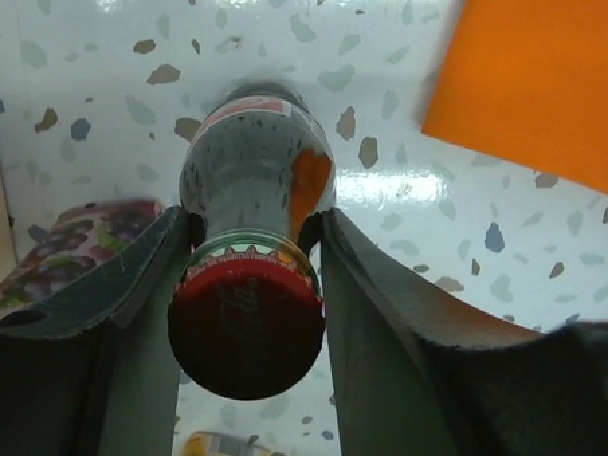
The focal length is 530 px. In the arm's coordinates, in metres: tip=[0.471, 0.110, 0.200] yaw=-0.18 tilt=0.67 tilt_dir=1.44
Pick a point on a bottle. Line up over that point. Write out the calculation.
Bottle: pixel (244, 309)
Where the gripper would land: (255, 219)
Gap right in the picture ≈ 0.001 m
Gap up in the picture ≈ -0.003 m
Picture right, in the arm's axes = (cos(yaw), sin(yaw)) = (cos(-0.18), sin(-0.18)) = (0.984, -0.179)
Picture up, in the arm's axes = (-sin(yaw), cos(yaw)) = (0.179, 0.984)
Move = gap right · picture right + gap up · picture up = 0.001 · (0.984, -0.179) + (-0.003) · (0.179, 0.984) = (0.000, -0.003) m
Goal = tip + move = (0.471, 0.110) + (0.000, -0.003) = (0.471, 0.107) m
Distance to move = √(0.000² + (-0.003)²) = 0.003 m
Lined up before the move (within 0.02 m)? 0.003 < 0.02, so yes
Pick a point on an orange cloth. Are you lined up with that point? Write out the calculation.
Orange cloth: pixel (559, 83)
Where the gripper would land: (255, 219)
Gap right in the picture ≈ 0.160 m
Gap up in the picture ≈ 0.027 m
Picture right, in the arm's axes = (cos(yaw), sin(yaw)) = (cos(-0.18), sin(-0.18)) = (0.984, -0.179)
Picture up, in the arm's axes = (-sin(yaw), cos(yaw)) = (0.179, 0.984)
Move = gap right · picture right + gap up · picture up = 0.160 · (0.984, -0.179) + 0.027 · (0.179, 0.984) = (0.162, -0.002) m
Goal = tip + move = (0.471, 0.110) + (0.162, -0.002) = (0.633, 0.108) m
Distance to move = √(0.162² + (-0.002)²) = 0.162 m
Lined up (within 0.02 m)? 0.162 ≥ 0.02, so no
